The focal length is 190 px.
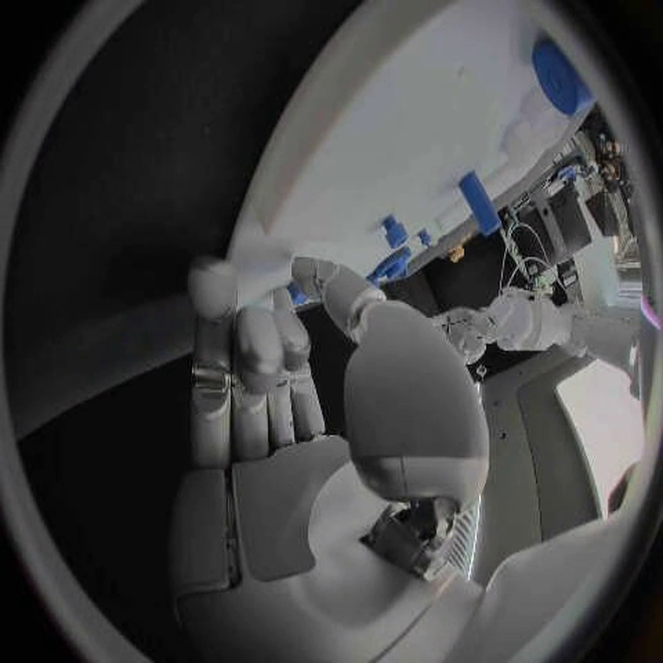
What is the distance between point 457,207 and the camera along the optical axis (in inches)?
7.78

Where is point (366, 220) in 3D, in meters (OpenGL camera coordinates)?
(0.022, 0.050, -0.098)

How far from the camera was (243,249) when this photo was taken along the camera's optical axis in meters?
0.08

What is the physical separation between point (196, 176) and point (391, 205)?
0.10 meters

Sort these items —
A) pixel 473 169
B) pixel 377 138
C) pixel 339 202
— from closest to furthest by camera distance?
pixel 377 138 → pixel 339 202 → pixel 473 169

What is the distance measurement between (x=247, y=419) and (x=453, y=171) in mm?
168

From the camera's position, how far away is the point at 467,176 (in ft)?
0.32

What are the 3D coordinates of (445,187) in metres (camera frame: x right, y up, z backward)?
(0.087, 0.085, -0.106)

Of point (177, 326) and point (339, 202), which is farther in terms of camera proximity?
point (177, 326)

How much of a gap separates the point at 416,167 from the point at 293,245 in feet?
0.25

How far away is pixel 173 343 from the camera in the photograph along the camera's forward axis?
12.4 centimetres

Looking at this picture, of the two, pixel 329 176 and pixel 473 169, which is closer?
pixel 329 176

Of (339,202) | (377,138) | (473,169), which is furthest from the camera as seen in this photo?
(473,169)

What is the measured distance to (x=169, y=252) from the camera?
6.0 cm

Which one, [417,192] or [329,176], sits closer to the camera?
[329,176]

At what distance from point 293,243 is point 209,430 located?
3.68 inches

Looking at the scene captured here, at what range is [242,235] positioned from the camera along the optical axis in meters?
0.07

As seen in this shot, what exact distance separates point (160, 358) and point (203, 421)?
0.363 feet

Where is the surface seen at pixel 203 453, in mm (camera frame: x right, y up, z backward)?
(-58, -47, -69)

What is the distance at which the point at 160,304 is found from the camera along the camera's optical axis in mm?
81

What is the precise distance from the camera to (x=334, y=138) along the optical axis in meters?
0.04

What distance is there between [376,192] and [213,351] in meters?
0.09

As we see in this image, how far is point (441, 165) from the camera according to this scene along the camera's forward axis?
0.245 feet
